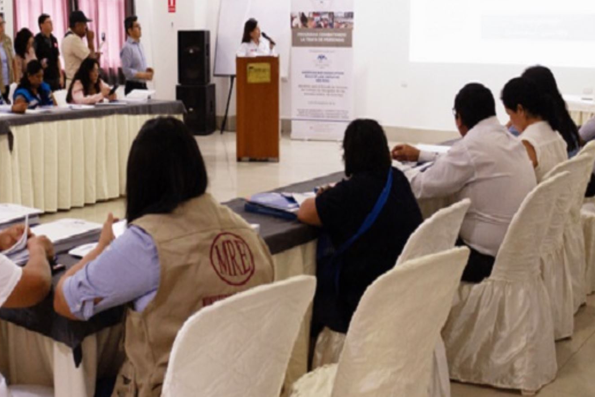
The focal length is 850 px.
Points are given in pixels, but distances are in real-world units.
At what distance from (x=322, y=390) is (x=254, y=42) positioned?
765cm

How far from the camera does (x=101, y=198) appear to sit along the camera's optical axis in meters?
6.84

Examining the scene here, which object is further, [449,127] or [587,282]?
[449,127]

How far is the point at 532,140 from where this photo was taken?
3944 mm

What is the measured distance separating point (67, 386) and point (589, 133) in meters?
3.98

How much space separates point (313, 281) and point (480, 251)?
1878mm

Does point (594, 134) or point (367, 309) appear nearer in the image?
point (367, 309)

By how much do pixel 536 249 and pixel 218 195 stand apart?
13.4 ft

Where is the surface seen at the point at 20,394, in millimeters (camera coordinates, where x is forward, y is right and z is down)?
(2049, -672, 476)

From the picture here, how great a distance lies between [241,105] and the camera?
8664 mm

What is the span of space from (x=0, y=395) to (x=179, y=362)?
579 mm

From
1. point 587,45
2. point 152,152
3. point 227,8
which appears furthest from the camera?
point 227,8

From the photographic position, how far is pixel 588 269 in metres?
4.71

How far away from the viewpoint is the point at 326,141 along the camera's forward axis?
35.6 feet

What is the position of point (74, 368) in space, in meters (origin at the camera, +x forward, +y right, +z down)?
(2.00, -0.53, 0.40)

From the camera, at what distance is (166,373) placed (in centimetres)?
178

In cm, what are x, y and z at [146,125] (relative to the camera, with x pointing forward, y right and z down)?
(197, -35, -17)

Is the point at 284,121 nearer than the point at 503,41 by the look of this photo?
No

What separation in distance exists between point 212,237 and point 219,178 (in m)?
6.03

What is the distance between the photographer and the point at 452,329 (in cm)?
349

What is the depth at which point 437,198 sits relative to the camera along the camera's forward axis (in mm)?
3771

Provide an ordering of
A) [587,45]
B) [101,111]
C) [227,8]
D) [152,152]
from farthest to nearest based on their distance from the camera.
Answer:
[227,8] → [587,45] → [101,111] → [152,152]

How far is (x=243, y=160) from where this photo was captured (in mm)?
8948
